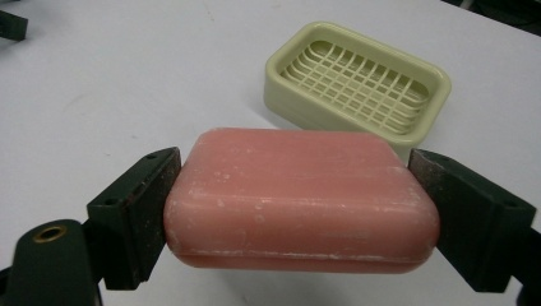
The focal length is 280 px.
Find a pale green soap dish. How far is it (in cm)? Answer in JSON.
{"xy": [346, 84], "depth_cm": 22.0}
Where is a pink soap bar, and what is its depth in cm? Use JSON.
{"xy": [291, 200], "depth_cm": 7.2}
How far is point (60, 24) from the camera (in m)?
0.292
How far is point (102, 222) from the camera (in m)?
0.062
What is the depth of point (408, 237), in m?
0.071
